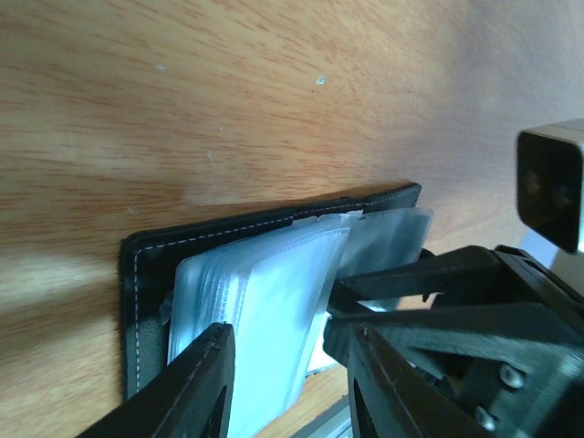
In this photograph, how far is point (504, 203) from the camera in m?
0.384

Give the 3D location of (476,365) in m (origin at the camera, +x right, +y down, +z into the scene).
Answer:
(0.070, 0.056, 0.132)

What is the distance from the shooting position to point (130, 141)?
0.254 ft

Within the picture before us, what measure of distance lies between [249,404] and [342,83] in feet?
0.392

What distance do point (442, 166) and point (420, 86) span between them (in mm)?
70

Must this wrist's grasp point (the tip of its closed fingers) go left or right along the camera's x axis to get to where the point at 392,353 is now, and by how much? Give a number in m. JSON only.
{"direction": "right", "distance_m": 0.021}

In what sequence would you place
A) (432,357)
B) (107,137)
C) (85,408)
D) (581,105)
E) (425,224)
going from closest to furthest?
(107,137), (85,408), (432,357), (425,224), (581,105)

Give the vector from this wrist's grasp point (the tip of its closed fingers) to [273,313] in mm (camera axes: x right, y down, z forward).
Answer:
(-6, -2, 23)

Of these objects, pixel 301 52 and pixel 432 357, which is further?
pixel 432 357

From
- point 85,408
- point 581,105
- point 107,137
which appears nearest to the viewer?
point 107,137

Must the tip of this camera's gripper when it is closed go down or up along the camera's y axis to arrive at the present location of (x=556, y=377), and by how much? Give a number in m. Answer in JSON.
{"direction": "down", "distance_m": 0.017}

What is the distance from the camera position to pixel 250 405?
133mm

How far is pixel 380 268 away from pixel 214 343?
11.8cm

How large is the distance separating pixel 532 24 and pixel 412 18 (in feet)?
0.474

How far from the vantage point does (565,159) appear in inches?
4.77

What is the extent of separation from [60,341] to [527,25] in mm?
278

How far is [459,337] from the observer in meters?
0.122

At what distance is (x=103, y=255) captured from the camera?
3.30 inches

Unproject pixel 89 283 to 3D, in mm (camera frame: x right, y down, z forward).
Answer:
(-47, 16, 84)

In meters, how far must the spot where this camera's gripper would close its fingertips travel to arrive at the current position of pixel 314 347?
0.069

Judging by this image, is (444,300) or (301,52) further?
(444,300)

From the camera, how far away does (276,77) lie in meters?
0.098

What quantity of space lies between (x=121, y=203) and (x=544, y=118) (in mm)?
402

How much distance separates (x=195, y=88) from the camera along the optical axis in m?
0.083

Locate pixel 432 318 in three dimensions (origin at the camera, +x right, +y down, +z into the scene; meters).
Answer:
(0.052, 0.037, 0.128)

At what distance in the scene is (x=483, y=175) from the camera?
0.279 m

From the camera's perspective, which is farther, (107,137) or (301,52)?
(301,52)
